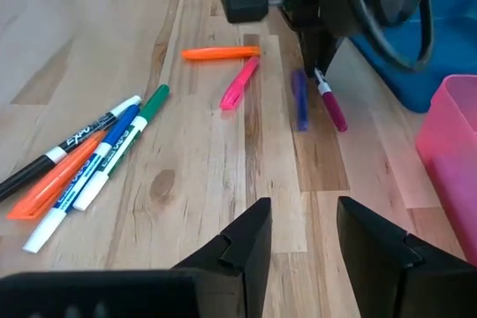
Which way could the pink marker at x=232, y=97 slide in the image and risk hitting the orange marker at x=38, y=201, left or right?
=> left
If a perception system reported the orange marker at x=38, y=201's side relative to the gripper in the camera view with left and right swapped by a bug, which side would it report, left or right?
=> right
